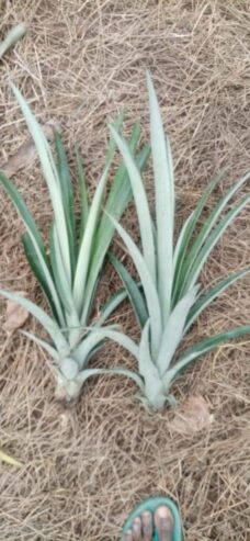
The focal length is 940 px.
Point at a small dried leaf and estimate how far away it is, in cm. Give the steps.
Position in the image: (192, 416)
Endpoints: (171, 429), (207, 405)
Size in pixels = sqrt((207 - 171)^2 + (429 - 405)^2) = 43 px
Actual size: about 8.3 cm
Distance from the camera = focal length * actual size / size in pixels = 940 * 8.3 / 43 = 181.4 cm
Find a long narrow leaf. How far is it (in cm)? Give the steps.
Position in the image: (161, 201)
Endpoints: (148, 74), (166, 319)
Size in pixels = sqrt((166 - 148)^2 + (319 - 74)^2) = 246 px
Actual size: about 42.2 cm
Distance from the camera = focal length * actual size / size in pixels = 940 * 42.2 / 246 = 161.3 cm
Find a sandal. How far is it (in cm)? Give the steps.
Position in the image: (151, 509)
Endpoints: (131, 513), (181, 520)
Size in pixels = sqrt((181 - 131)^2 + (520 - 513)^2) = 50 px
Actual size: about 9.5 cm
Distance from the camera = focal length * actual size / size in pixels = 940 * 9.5 / 50 = 178.6 cm
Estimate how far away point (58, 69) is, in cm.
198.1
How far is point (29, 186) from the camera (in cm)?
192.3
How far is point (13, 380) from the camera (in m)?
1.83
